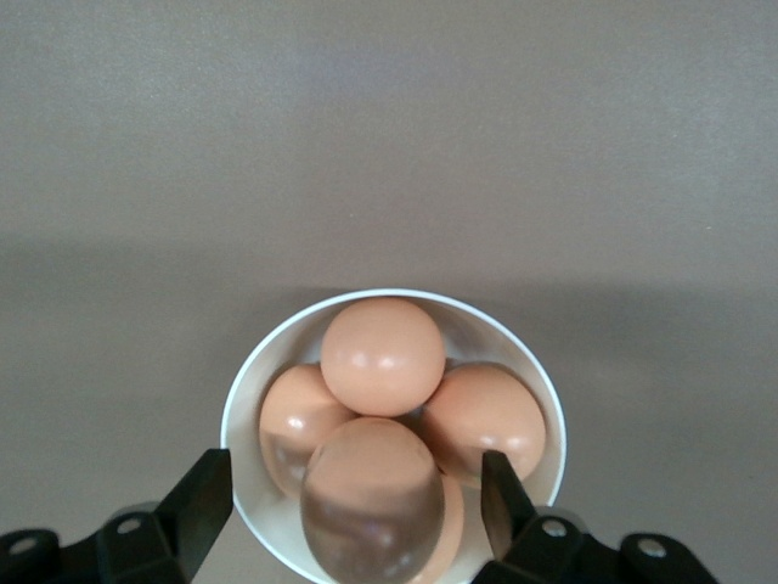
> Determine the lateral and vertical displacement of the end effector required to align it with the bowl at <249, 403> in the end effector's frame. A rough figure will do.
Shift it 4 cm left and 2 cm up.
